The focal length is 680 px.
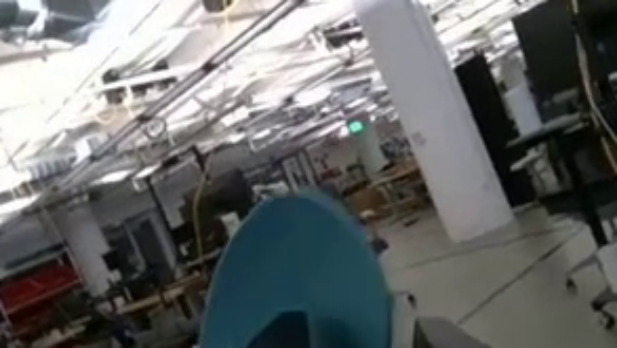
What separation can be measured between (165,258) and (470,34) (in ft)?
10.11

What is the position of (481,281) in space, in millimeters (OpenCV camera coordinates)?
(1236, 773, 4892)

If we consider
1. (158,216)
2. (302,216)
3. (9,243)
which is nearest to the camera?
(302,216)

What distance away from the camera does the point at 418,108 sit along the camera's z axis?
568.2cm

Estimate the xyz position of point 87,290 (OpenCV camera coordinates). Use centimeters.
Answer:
(-172.3, 90.3, 525.6)

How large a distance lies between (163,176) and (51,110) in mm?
986

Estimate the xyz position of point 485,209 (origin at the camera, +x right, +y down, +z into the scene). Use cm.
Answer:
(148.3, 30.7, 577.9)

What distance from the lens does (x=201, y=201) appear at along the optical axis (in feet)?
17.58

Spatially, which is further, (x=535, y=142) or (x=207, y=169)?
(x=207, y=169)

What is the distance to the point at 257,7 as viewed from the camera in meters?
5.52

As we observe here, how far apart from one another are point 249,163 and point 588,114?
10.604 feet

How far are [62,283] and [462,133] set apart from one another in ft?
11.13

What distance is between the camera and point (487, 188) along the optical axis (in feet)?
18.89

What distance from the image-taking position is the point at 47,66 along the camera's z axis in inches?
198.53

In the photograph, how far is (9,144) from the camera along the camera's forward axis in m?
4.94

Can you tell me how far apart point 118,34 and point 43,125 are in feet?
3.01

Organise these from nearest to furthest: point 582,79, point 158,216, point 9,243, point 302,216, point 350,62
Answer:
point 302,216
point 582,79
point 9,243
point 158,216
point 350,62

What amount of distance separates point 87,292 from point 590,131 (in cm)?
382.7

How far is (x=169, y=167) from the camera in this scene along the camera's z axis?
556.3 centimetres

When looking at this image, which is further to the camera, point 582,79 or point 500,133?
point 500,133

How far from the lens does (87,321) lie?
17.192 ft

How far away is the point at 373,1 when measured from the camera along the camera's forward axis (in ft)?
18.10

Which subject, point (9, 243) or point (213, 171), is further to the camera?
point (213, 171)
